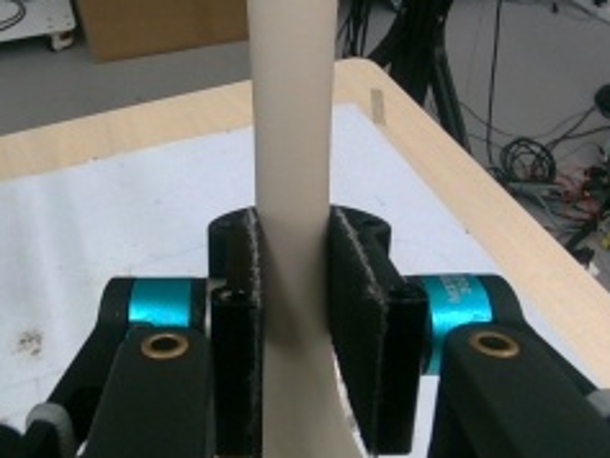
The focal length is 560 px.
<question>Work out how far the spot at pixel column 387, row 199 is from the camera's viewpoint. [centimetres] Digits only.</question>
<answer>47.7</answer>
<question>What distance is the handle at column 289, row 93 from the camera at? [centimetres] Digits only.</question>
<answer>9.7</answer>
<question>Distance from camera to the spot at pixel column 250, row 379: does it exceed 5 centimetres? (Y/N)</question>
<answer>Y.</answer>
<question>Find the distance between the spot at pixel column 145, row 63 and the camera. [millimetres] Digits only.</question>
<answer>1820</answer>
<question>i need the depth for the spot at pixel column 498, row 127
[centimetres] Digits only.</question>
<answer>170.3</answer>
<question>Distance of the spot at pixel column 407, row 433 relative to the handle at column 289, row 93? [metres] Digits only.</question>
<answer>0.058</answer>
